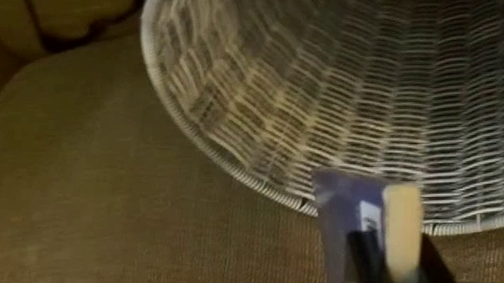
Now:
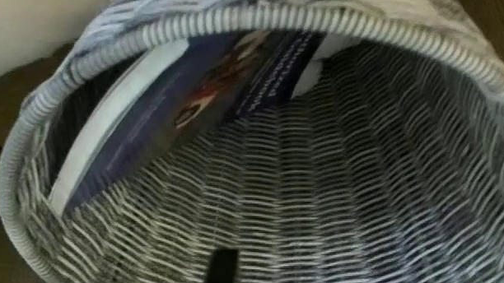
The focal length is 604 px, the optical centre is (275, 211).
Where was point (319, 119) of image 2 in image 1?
[423, 16]
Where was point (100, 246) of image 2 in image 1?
[204, 75]
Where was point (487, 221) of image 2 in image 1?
out of view
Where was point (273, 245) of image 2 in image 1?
[347, 120]
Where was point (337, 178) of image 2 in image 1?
[420, 76]
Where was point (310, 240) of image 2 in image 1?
[381, 125]
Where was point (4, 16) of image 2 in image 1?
out of view
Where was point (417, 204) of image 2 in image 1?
[488, 118]
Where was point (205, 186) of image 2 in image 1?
[301, 50]
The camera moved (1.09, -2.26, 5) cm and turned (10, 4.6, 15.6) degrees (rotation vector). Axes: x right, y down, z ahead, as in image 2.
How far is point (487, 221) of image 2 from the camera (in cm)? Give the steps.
Match in image 1: out of view, so can't triangulate
Depth by eye ≈ 36.0 cm
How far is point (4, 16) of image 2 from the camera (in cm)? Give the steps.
Match in image 1: out of view, so can't triangulate
Depth by eye ≈ 40.0 cm
